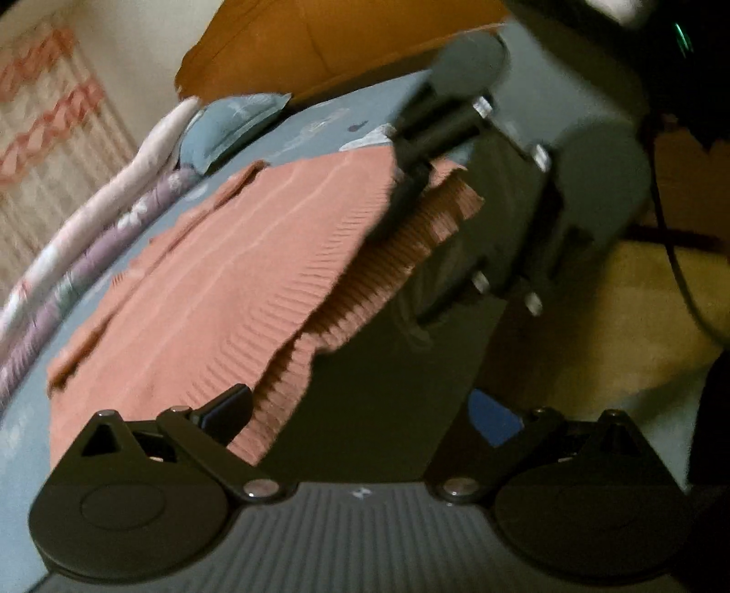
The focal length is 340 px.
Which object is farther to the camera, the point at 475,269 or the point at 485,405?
the point at 475,269

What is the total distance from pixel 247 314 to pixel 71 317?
84.1 cm

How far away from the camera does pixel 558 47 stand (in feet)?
0.277

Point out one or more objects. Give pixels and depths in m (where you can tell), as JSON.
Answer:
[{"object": "yellowish floor", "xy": [615, 329]}, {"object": "blue pillow", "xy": [237, 122], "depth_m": 0.921}, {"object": "pink knit sweater", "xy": [219, 283], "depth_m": 0.256}, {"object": "cable", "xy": [675, 267]}, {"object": "wooden headboard", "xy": [342, 41], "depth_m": 0.747}, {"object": "blue bed sheet", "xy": [319, 122]}]

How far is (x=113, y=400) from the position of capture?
210 mm

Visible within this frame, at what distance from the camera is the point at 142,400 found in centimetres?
19.2

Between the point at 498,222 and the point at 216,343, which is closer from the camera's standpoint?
the point at 498,222

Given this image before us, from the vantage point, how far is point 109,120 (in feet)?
5.486

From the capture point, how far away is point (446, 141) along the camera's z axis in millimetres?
145

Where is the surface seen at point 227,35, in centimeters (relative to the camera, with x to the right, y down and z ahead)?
(-54.5, -111.3, 96.5)

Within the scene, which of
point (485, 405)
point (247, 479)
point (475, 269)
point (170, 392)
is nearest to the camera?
point (247, 479)

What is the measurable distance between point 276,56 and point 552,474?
128.7 centimetres

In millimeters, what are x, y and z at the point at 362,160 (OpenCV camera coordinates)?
(1, -143, 309)

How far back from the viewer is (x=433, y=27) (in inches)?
23.36

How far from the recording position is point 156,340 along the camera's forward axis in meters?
0.242

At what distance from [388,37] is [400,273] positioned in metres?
0.840

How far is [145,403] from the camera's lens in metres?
0.188

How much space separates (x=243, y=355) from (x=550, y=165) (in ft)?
0.575
